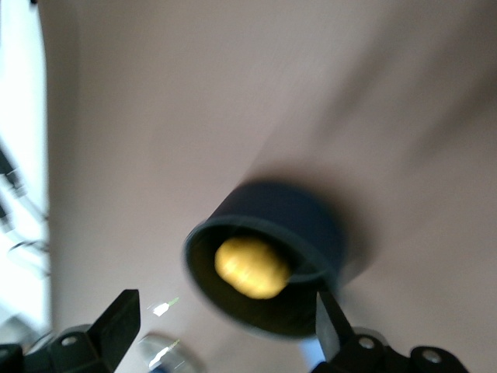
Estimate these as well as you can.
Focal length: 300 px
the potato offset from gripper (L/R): Right: 0.009 m
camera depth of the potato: 0.337 m
